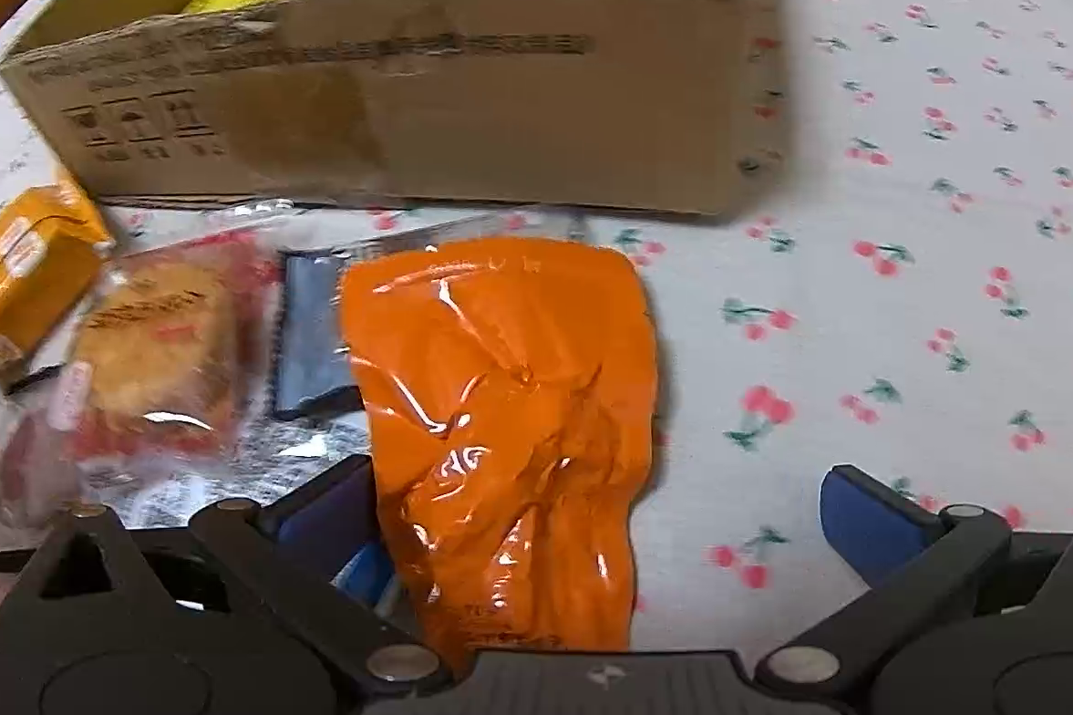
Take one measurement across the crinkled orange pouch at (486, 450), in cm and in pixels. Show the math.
Physical size ≈ 5.5 cm
Endpoints: (374, 464), (649, 432)
Size in the image = sqrt((649 - 374)^2 + (464 - 432)^2) = 277 px
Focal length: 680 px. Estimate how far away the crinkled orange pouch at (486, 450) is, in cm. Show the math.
Distance = focal length * physical size / size in the image = 680 * 5.5 / 277 = 13.5 cm
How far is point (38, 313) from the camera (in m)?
0.18
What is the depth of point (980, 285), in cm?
18.1
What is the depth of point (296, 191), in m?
0.20
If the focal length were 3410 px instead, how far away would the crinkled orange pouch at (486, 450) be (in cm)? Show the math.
Distance = focal length * physical size / size in the image = 3410 * 5.5 / 277 = 67.7 cm
